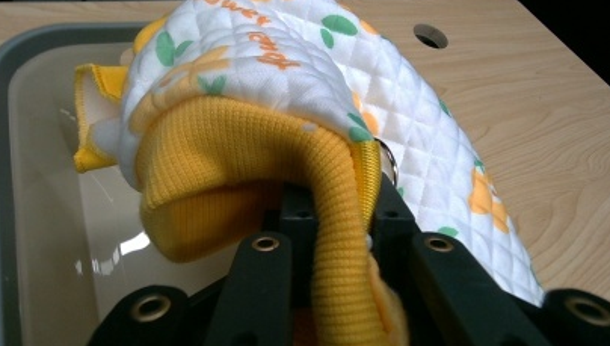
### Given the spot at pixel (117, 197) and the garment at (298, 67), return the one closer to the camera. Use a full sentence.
Of the spot at pixel (117, 197) and the garment at (298, 67), the lower depth value goes to the garment at (298, 67).

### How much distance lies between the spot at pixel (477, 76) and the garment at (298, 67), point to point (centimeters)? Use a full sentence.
The direct distance between the spot at pixel (477, 76) and the garment at (298, 67) works out to 39.6 centimeters.

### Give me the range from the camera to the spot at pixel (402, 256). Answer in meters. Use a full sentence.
The estimated depth of the spot at pixel (402, 256) from the camera is 0.081 meters.

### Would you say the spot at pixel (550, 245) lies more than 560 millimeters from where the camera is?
no

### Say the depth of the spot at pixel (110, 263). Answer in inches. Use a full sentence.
The z-distance from the camera to the spot at pixel (110, 263) is 7.7 inches.

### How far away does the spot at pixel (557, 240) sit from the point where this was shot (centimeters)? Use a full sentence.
Seen from the camera, the spot at pixel (557, 240) lies at a depth of 29.9 centimeters.

